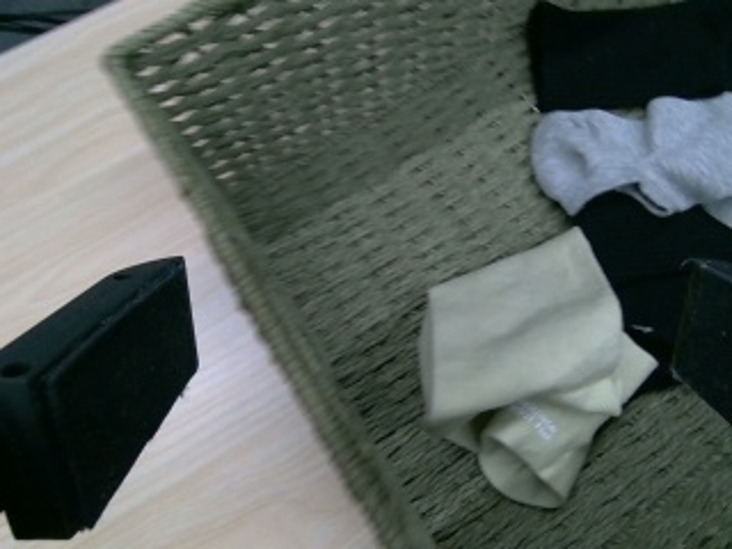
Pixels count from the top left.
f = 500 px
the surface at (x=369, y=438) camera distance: 24.2 cm
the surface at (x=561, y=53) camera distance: 29.2 cm
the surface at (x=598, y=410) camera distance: 21.1 cm
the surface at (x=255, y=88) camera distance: 23.6 cm
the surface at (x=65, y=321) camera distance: 7.2 cm
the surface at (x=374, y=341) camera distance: 25.8 cm
